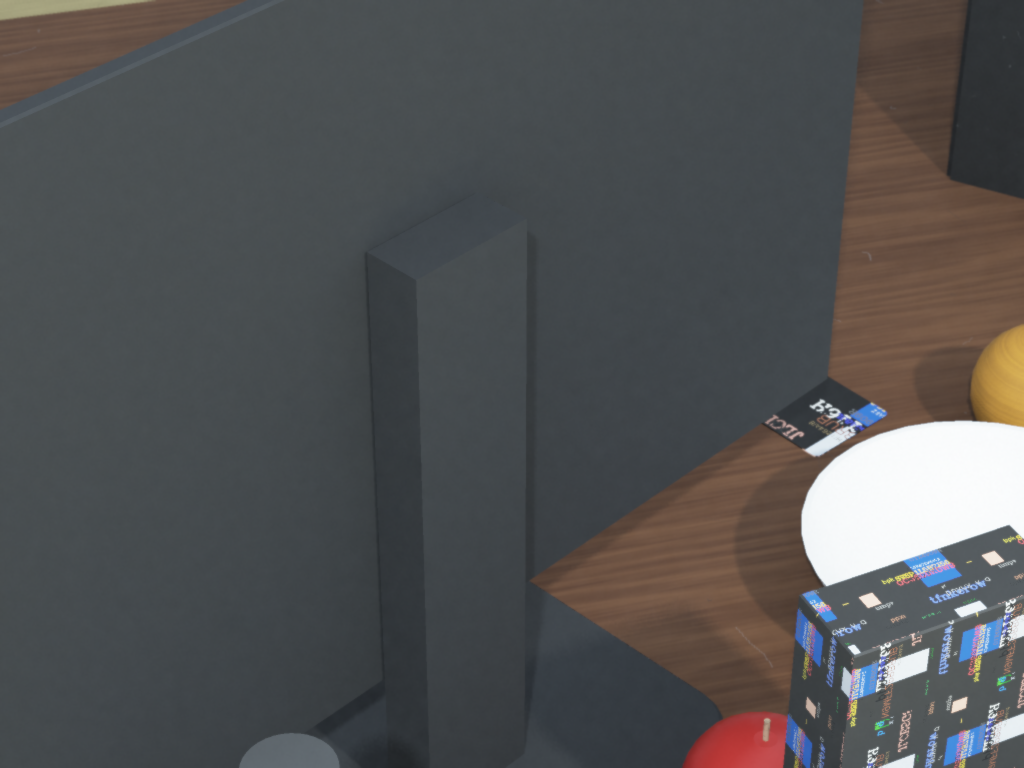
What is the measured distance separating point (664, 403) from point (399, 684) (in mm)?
174

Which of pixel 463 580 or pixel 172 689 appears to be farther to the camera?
pixel 463 580

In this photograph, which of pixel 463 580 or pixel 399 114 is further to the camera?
pixel 463 580

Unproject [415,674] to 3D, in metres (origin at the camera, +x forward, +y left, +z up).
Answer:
(0.977, 0.038, -0.114)

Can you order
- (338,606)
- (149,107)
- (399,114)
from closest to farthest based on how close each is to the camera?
(149,107) < (399,114) < (338,606)

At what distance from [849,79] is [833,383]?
0.253m

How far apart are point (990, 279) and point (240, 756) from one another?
1.906 ft

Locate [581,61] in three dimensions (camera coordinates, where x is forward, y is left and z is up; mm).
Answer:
(918, -26, 119)

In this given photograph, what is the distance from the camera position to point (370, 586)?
964mm

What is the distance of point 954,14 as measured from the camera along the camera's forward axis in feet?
5.238

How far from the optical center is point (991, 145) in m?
1.411

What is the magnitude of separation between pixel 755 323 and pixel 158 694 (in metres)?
0.335

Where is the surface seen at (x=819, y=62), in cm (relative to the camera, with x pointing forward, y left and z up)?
(103.8, -12.9, 13.5)

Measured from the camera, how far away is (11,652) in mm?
829

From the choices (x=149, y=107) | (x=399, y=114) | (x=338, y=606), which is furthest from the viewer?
(x=338, y=606)

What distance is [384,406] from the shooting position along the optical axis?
0.908 meters

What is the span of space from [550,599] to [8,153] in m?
0.461

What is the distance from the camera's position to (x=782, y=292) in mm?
1097

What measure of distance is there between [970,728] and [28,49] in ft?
2.853

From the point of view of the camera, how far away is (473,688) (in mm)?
1000

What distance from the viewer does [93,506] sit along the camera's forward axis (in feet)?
2.717

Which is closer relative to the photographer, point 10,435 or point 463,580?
point 10,435

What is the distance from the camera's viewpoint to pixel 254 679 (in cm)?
93.5
